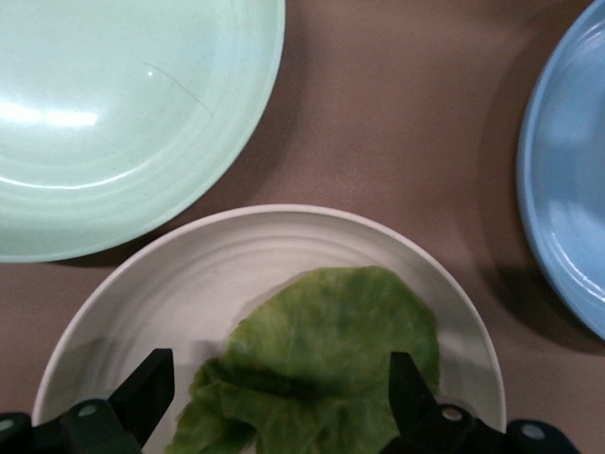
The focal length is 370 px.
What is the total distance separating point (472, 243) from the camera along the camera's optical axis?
18.3 centimetres

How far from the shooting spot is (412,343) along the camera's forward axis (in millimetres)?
162

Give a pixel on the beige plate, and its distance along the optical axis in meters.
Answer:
(284, 228), 0.153 meters

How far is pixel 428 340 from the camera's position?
163mm

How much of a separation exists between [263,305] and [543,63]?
0.600 feet

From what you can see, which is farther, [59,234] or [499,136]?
[499,136]

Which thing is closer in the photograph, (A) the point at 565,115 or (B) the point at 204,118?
(B) the point at 204,118

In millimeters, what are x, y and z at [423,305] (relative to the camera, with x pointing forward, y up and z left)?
(166, -34, -53)

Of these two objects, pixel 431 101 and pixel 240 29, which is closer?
pixel 240 29

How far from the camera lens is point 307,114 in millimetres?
168

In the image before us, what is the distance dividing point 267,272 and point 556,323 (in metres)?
0.154

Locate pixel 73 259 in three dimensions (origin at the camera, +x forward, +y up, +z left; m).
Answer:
(0.159, -0.013, 0.102)

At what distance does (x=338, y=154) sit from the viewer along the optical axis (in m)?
0.172

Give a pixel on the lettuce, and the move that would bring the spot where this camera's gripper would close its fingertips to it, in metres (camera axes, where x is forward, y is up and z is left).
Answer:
(322,350), offset (-0.007, 0.011, -0.018)

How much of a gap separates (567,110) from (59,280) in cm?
25.5

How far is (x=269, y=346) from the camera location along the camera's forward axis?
0.512 feet

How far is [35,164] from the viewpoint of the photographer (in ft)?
0.488

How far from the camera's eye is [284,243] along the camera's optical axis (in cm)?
15.8

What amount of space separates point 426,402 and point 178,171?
124mm
